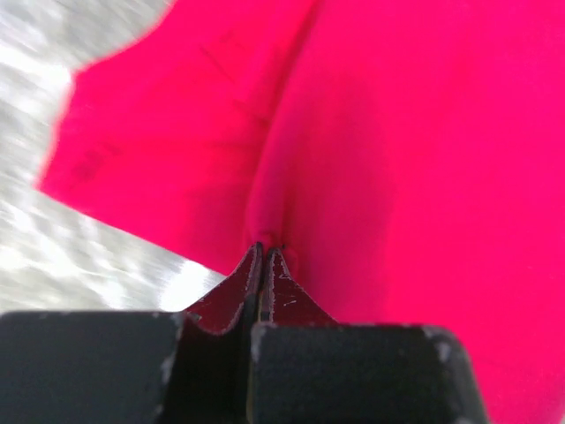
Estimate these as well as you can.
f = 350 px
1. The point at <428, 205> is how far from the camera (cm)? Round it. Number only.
16
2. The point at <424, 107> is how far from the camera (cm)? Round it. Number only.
16
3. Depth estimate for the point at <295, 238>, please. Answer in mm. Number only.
163
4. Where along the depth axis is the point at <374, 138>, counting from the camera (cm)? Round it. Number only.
16
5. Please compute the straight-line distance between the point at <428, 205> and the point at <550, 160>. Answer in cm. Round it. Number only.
6
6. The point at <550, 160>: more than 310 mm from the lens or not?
No
